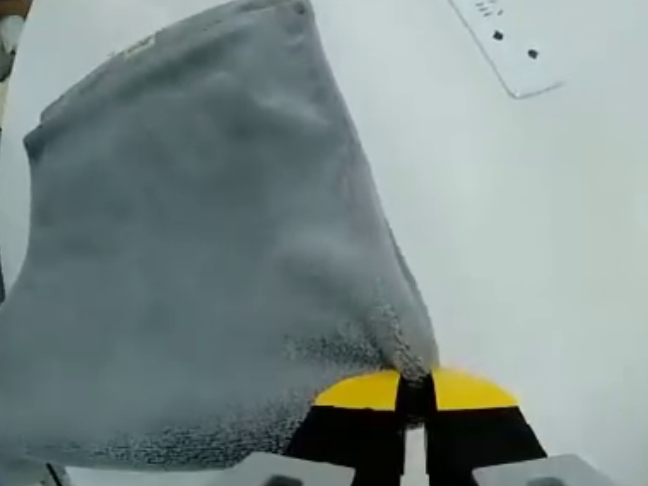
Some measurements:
Query: How far are the gray towel near 209,247 and the white table near 611,204 from each other in cm?
Result: 30.6
Query: Let me know the depth of the gray towel near 209,247. (Unit: cm)
Result: 26.0
Query: I want to know how far the spot at pixel 214,50 is from the spot at pixel 582,144. (Unit: cm)
Result: 31.0
Query: Please compute the straight-line distance between the spot at pixel 141,82 and the spot at pixel 235,9. (Unit: cm)
Result: 10.7
Query: closer to camera: the spot at pixel 404,24 or the white table near 611,204?
Result: white table near 611,204
Query: If I'm looking through this camera, how far away is the spot at pixel 582,144 in cm?
Result: 21.7
Query: Need depth of the spot at pixel 214,50 from the camera. (Unit: cm)
Result: 26.6
Query: Depth estimate for the spot at pixel 488,363, please. (Unit: cm)
Result: 21.6
